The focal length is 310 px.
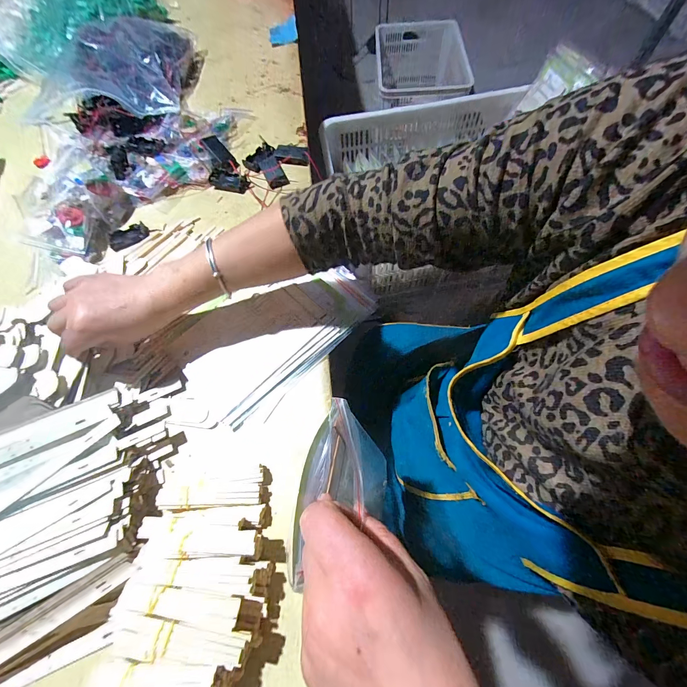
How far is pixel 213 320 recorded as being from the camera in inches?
16.24

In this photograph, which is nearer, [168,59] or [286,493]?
[286,493]

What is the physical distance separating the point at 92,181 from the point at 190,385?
1.250ft

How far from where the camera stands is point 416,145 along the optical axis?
0.882 meters

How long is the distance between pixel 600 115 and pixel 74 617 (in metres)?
0.578

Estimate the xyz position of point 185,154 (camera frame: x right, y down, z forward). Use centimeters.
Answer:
(-28.7, -34.4, 56.2)

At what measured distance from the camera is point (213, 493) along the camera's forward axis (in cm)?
32.8

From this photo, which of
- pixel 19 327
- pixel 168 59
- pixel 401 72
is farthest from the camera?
pixel 401 72

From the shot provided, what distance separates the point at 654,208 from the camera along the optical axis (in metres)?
0.174

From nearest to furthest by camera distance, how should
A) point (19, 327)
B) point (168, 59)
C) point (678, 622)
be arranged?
point (678, 622) → point (19, 327) → point (168, 59)

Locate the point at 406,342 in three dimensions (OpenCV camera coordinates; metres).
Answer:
(0.127, -0.002, 0.623)

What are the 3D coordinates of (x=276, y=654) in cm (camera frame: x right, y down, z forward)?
(-6.2, 28.8, 28.6)

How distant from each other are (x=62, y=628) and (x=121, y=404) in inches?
8.32

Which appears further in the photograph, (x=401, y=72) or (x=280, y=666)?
(x=401, y=72)

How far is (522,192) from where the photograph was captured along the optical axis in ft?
0.698

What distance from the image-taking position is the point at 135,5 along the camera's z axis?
2.491ft

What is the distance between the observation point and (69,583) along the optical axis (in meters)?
0.290

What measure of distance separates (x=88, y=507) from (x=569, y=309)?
1.520 ft

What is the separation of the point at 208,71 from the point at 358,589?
96.1cm

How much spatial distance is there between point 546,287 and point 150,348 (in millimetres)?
452

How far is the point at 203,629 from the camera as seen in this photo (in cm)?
25.8

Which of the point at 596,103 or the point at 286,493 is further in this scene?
the point at 286,493

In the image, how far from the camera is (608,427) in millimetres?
185
